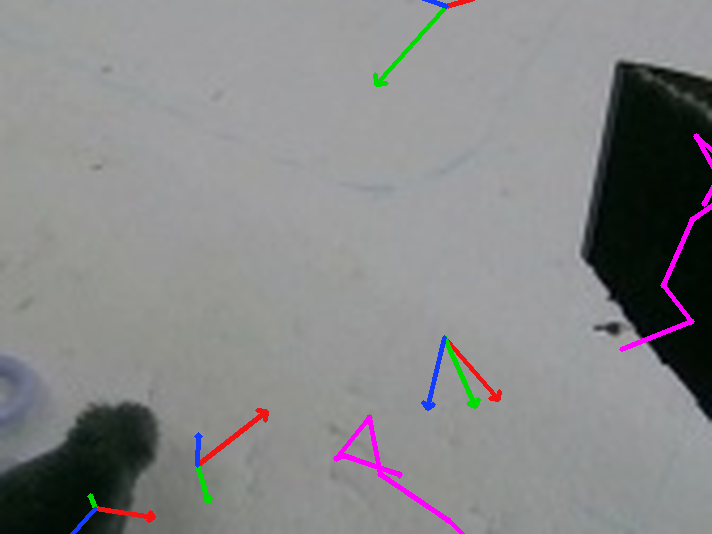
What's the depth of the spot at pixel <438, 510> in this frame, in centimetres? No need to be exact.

about 20 centimetres

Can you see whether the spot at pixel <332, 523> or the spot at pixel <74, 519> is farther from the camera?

the spot at pixel <332, 523>

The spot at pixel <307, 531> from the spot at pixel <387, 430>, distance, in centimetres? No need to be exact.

about 3 centimetres

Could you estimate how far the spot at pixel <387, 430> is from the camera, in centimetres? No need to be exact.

about 21 centimetres

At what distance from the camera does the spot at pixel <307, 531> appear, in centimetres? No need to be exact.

about 20 centimetres

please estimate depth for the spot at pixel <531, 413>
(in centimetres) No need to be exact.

about 22 centimetres

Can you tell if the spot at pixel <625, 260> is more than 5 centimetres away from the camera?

yep

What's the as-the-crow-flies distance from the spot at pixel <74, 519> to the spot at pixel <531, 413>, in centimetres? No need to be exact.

about 10 centimetres

